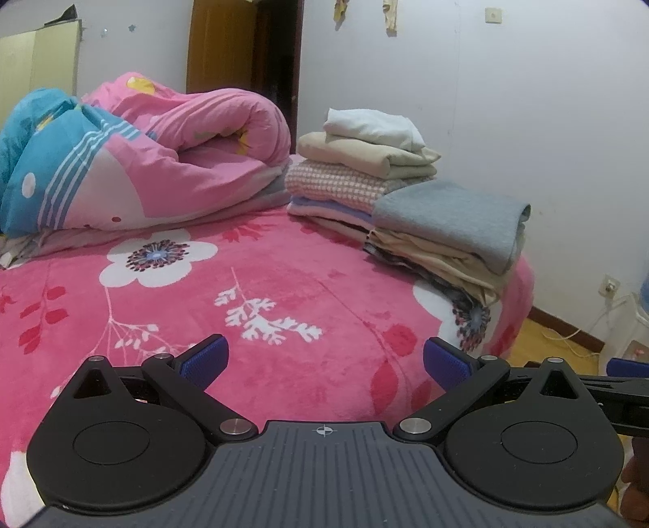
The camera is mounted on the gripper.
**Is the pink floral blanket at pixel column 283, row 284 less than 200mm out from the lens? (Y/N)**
N

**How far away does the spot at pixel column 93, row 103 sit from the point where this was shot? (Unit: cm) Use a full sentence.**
Along the camera's viewing axis, the spot at pixel column 93, row 103 is 55.8cm out.

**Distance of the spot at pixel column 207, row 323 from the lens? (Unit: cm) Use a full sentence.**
The spot at pixel column 207, row 323 has a depth from the camera of 37.3cm.

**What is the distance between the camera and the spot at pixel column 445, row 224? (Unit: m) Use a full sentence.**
In camera coordinates, the spot at pixel column 445, row 224 has a depth of 0.415m.

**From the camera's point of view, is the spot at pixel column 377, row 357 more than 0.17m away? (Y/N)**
Y

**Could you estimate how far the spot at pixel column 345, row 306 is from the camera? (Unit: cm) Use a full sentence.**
Relative to the camera, the spot at pixel column 345, row 306 sits at a depth of 42.5cm.

